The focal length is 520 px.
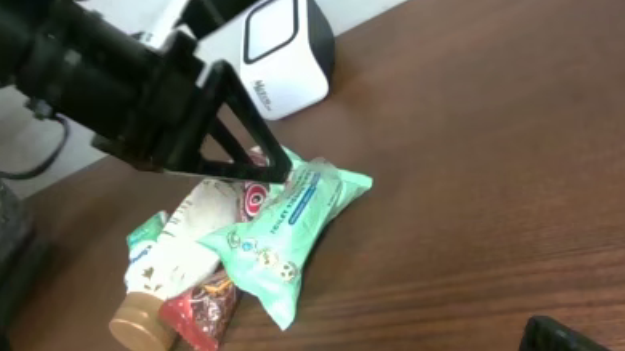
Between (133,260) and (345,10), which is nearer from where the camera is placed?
(133,260)

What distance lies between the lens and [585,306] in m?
0.250

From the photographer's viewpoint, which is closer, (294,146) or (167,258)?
(167,258)

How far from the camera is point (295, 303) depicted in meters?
0.348

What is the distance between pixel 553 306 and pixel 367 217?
14.3 centimetres

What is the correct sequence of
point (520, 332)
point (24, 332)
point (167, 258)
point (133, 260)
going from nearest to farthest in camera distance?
point (520, 332) → point (167, 258) → point (133, 260) → point (24, 332)

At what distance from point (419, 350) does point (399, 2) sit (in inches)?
17.25

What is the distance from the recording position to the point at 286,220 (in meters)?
0.352

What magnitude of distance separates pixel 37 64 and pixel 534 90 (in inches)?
12.37

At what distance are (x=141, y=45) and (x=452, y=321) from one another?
22.2cm

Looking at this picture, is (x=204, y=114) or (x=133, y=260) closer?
(x=204, y=114)

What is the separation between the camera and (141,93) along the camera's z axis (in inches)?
10.36

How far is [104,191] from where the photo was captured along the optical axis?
2.413 ft

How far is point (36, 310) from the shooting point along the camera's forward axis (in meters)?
0.578

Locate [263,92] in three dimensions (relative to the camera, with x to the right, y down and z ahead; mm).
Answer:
(-52, -88, 544)

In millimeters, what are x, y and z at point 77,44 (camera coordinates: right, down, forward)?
(-119, -67, 251)

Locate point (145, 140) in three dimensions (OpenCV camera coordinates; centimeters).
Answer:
(-8.6, -1.8, 26.0)

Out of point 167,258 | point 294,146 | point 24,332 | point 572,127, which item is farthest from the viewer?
point 24,332

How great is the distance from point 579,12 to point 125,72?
336 millimetres

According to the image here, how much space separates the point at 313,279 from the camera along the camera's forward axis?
361 mm

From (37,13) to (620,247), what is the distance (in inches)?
11.97

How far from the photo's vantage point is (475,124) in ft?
1.251

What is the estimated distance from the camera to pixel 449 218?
331 mm
